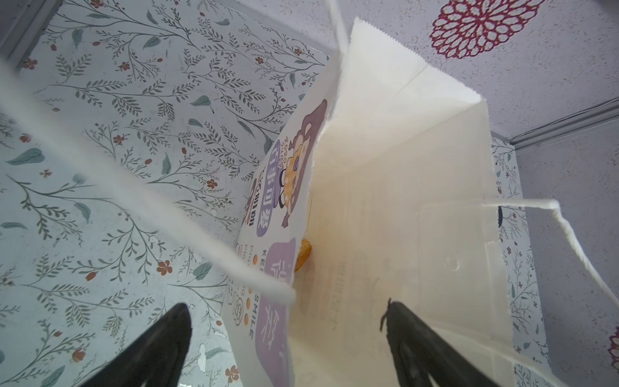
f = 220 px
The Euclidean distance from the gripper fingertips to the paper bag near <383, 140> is 16.5 centimetres.
